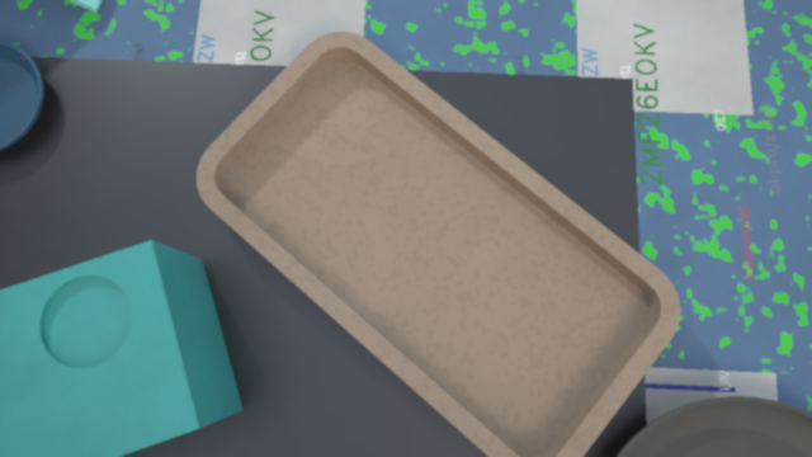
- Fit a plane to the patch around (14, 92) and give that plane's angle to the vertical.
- 90 deg
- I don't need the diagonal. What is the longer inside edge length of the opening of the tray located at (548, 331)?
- 20.6 centimeters
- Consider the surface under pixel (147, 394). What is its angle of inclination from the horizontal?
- 0 deg
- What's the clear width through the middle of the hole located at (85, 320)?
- 3.6 centimeters
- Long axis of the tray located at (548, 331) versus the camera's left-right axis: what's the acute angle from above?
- 41 deg
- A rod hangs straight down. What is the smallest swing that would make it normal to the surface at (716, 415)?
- 27 deg
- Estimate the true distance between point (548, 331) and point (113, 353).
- 18.9 centimeters
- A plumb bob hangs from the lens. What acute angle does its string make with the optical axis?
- 11 deg
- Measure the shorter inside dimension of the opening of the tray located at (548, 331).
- 9.7 centimeters
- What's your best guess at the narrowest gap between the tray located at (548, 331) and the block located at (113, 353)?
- 2.3 centimeters
